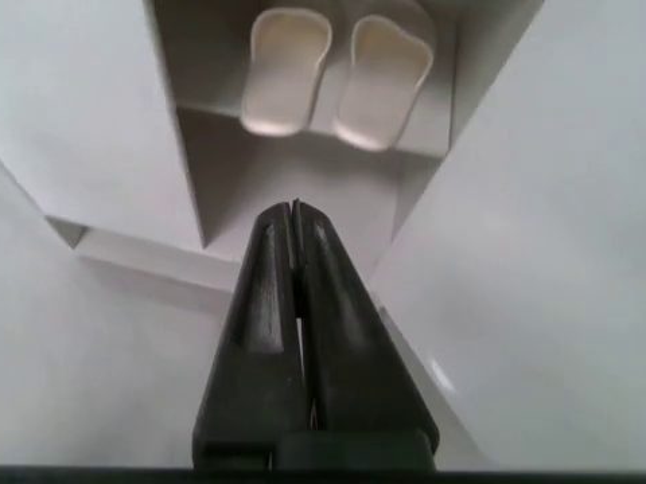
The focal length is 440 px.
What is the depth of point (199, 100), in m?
0.522
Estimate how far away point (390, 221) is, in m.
0.732
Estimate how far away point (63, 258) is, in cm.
88.5
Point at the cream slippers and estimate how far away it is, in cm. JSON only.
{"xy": [287, 70], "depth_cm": 52.3}
